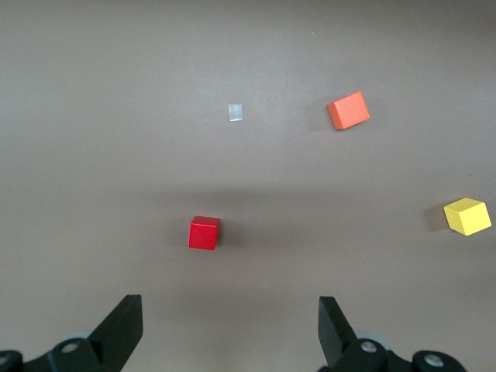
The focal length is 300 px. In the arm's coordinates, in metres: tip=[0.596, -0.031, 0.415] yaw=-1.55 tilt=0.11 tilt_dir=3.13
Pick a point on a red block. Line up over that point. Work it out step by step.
Red block: pixel (204, 228)
Going straight down, the gripper lands at: (245, 177)
Gap right in the picture: about -0.077 m
Gap up in the picture: about -0.083 m
Picture right, in the arm's axes = (cos(yaw), sin(yaw)) = (cos(-1.55), sin(-1.55)) = (0.021, -1.000)
Picture up, in the arm's axes = (-sin(yaw), cos(yaw)) = (1.000, 0.021)
Move = gap right * picture right + gap up * picture up = -0.077 * (0.021, -1.000) + (-0.083) * (1.000, 0.021) = (-0.085, 0.075) m
Target = tip + move = (0.596, -0.031) + (-0.085, 0.075) = (0.511, 0.044) m
Distance to move = sqrt((-0.085)^2 + 0.075^2) = 0.113 m
Lined up to begin with (within 0.02 m)? 0.113 >= 0.02, so no
